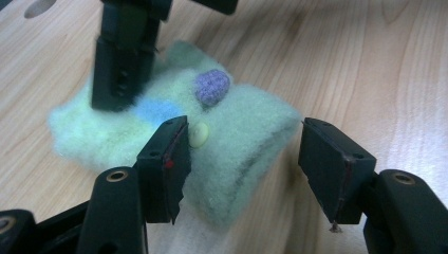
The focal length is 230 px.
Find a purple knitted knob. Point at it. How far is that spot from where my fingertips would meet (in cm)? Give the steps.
Where the fingertips would meet: at (243, 142), depth ≈ 11.4 cm
Purple knitted knob: at (211, 80), depth ≈ 11.7 cm
Ahead = object depth - fingertip depth = 11.7 - 11.4 = 0.3 cm
Right of the fingertips ≈ -1.6 cm
Down from the fingertips ≈ -3.1 cm
Distance = √(ahead² + right² + down²) = √(0.3² + (-1.6)² + (-3.1)²) = 3.5 cm
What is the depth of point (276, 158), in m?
0.108
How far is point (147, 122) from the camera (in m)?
0.108
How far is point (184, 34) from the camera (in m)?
0.188
